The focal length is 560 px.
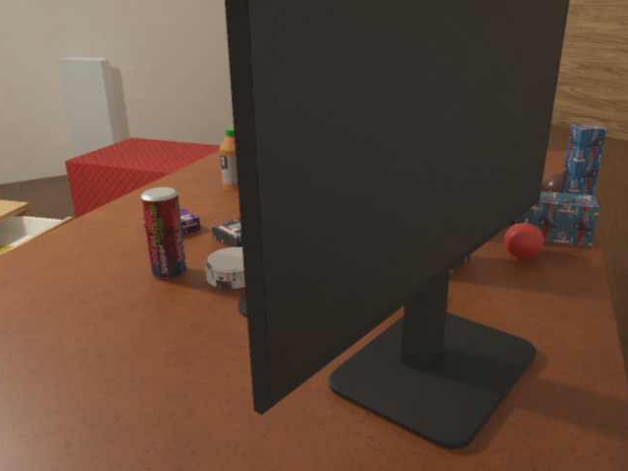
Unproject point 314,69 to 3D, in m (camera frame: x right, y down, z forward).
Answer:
(0.000, -0.105, 0.356)

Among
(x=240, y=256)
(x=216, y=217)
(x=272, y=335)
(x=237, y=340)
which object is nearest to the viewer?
(x=272, y=335)

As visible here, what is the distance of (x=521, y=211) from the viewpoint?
748 mm

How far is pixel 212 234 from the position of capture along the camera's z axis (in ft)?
3.395

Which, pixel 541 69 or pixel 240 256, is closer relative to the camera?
pixel 541 69

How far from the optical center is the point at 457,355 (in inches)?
25.94

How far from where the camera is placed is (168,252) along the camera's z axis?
850 mm

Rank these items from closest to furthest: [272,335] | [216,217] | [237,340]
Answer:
1. [272,335]
2. [237,340]
3. [216,217]

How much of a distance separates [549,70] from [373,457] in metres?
0.506

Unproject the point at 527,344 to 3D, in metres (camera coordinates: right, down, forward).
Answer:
(0.258, 0.132, 0.676)

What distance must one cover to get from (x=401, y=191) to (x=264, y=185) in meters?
0.171

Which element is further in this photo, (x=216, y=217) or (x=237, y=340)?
(x=216, y=217)

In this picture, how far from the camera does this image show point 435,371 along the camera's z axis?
632mm

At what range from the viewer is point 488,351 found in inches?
26.18

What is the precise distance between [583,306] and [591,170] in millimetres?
349

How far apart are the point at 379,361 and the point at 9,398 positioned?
0.408 meters

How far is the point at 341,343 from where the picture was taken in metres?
0.466

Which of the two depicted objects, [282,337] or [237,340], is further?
[237,340]

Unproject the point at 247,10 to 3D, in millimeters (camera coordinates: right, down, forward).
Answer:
(-36, -121, 304)

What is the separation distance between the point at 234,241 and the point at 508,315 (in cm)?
45.8

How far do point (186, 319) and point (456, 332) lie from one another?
355 millimetres

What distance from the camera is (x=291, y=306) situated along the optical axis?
39.8 centimetres

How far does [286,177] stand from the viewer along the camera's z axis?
1.181 ft
